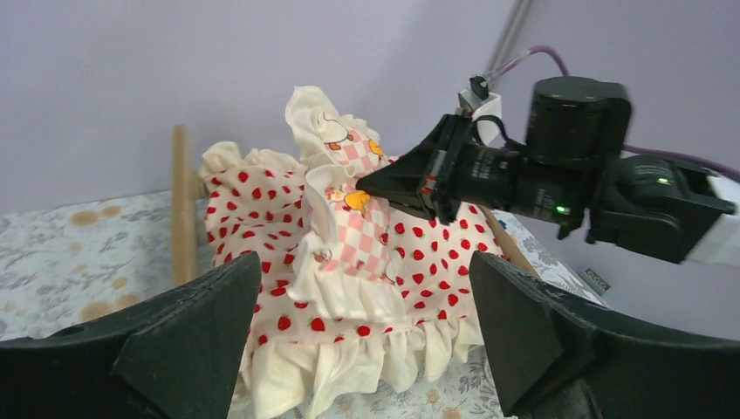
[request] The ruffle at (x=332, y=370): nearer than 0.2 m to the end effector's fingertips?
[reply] Nope.
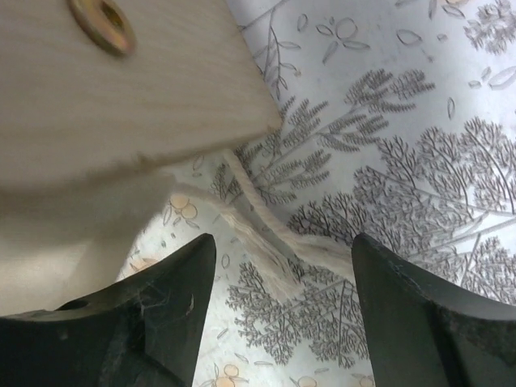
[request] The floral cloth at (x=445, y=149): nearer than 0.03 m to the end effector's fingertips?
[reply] Nope.
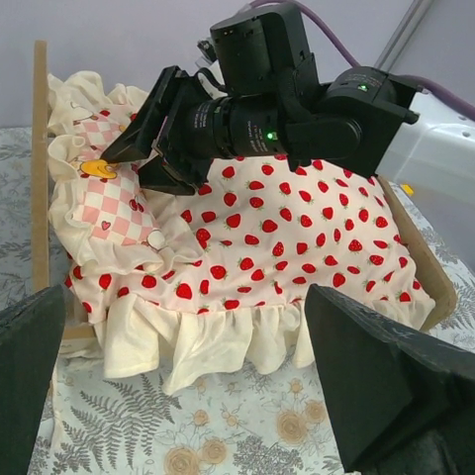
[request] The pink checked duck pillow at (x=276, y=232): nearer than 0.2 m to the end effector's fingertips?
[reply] Nope.
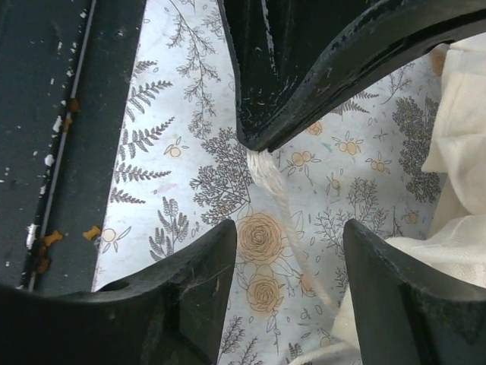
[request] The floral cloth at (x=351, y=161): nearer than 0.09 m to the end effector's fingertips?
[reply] Nope.
